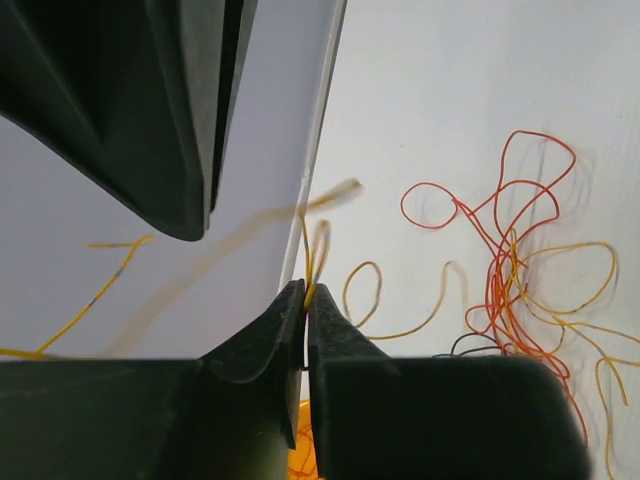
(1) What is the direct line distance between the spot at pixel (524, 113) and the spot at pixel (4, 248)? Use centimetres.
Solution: about 58.1 centimetres
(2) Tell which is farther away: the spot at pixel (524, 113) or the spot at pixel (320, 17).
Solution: the spot at pixel (320, 17)
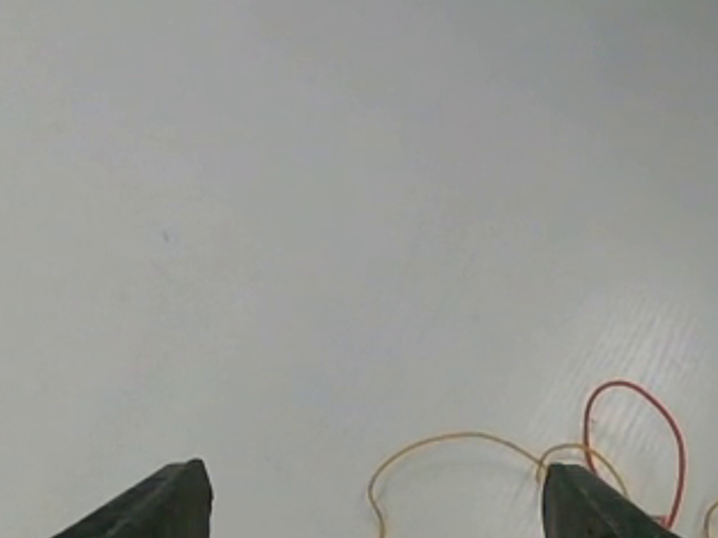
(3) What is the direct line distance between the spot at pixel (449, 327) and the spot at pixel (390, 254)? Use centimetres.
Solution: about 4.7 centimetres
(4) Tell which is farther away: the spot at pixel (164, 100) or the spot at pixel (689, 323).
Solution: the spot at pixel (164, 100)
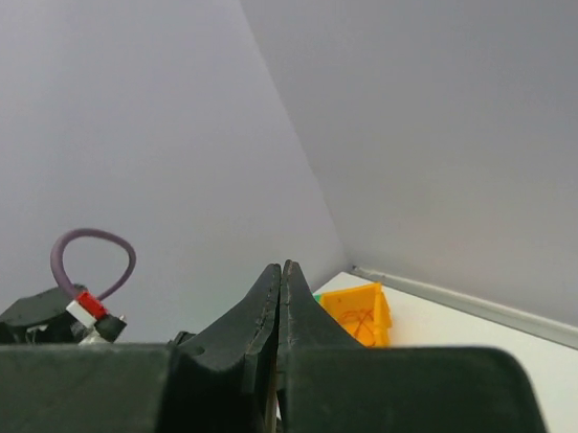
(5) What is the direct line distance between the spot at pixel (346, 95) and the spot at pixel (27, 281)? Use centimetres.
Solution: about 63.6 centimetres
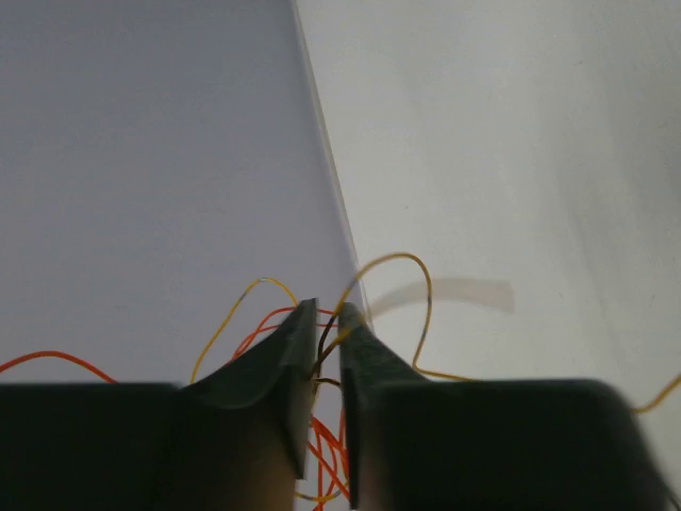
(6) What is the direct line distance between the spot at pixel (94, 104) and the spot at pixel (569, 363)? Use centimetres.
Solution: about 63.9 centimetres
